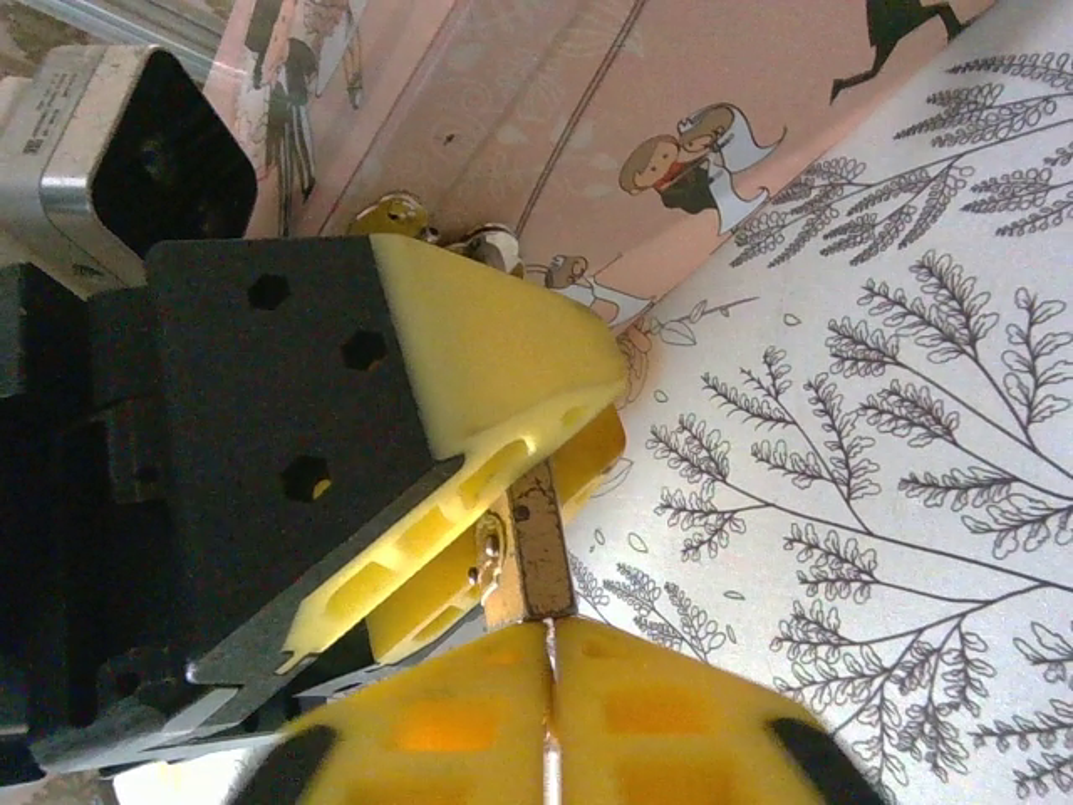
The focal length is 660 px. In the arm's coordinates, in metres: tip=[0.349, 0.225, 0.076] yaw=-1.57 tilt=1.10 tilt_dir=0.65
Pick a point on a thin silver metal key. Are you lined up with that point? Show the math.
Thin silver metal key: pixel (490, 550)
Spot straight below the gripper: (779, 643)
Error right in the image ≈ -0.008 m
Error up in the image ≈ 0.015 m
Image right, in the arm's axes = (cos(yaw), sin(yaw)) = (cos(-1.57), sin(-1.57)) = (0.001, -1.000)
Image up, in the arm's axes = (-sin(yaw), cos(yaw)) = (1.000, 0.001)
Move = error right × image right + error up × image up = -0.008 × (0.001, -1.000) + 0.015 × (1.000, 0.001) = (0.015, 0.008) m
Target = tip + move = (0.349, 0.225) + (0.015, 0.008) = (0.364, 0.233) m
Distance to move = √(0.015² + 0.008²) = 0.017 m
Lined up (within 0.02 m)? 0.017 < 0.02, so yes
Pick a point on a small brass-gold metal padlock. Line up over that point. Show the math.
Small brass-gold metal padlock: pixel (539, 562)
Spot straight below the gripper: (779, 643)
Error right in the image ≈ 0.003 m
Error up in the image ≈ 0.012 m
Image right, in the arm's axes = (cos(yaw), sin(yaw)) = (cos(-1.57), sin(-1.57)) = (0.001, -1.000)
Image up, in the arm's axes = (-sin(yaw), cos(yaw)) = (1.000, 0.001)
Move = error right × image right + error up × image up = 0.003 × (0.001, -1.000) + 0.012 × (1.000, 0.001) = (0.012, -0.003) m
Target = tip + move = (0.349, 0.225) + (0.012, -0.003) = (0.361, 0.222) m
Distance to move = √(0.012² + (-0.003)²) = 0.012 m
Lined up before the move (within 0.02 m)? 0.012 < 0.02, so yes
